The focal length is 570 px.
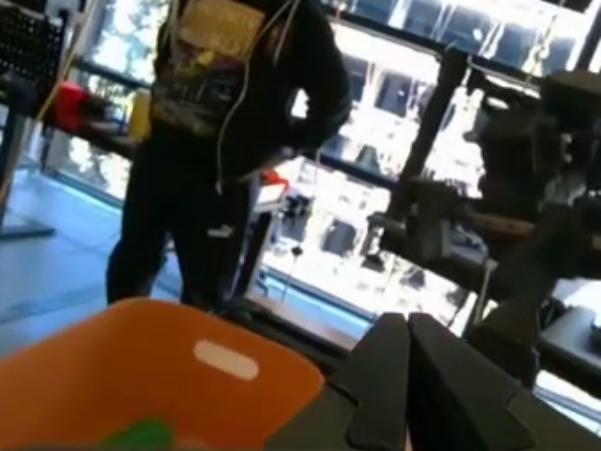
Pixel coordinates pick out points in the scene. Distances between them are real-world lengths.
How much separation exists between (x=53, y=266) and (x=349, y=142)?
172.5 centimetres

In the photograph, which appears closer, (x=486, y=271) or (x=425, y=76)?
(x=486, y=271)

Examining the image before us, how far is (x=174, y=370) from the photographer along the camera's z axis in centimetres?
51.7

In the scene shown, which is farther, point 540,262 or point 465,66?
point 465,66

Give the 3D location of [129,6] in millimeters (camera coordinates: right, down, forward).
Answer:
(-1081, -1399, 3790)

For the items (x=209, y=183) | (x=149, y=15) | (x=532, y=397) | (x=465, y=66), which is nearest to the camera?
(x=532, y=397)

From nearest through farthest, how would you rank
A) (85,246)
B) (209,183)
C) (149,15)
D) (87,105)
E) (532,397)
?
(532,397) < (209,183) < (87,105) < (85,246) < (149,15)

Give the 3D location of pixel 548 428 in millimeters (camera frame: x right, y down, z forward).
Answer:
(28, 23, 61)

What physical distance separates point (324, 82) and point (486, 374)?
1.538 meters

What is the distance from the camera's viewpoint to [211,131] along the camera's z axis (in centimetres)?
159.8

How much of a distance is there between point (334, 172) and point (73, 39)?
1.687 metres

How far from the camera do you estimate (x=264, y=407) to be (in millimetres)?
491

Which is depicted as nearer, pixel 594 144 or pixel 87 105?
pixel 594 144

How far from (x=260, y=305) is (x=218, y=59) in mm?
909

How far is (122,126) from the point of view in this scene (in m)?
2.347

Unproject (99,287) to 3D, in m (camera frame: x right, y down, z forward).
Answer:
(-0.936, 0.293, 2.772)

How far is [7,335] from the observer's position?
85.37 inches

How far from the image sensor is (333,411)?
0.067 m

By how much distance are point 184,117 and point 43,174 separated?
9.496ft

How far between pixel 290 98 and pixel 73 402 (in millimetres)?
1237

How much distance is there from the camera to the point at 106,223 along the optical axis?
3.696m

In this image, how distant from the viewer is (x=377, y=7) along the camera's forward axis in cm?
327.9

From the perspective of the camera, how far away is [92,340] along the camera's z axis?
1.485 feet
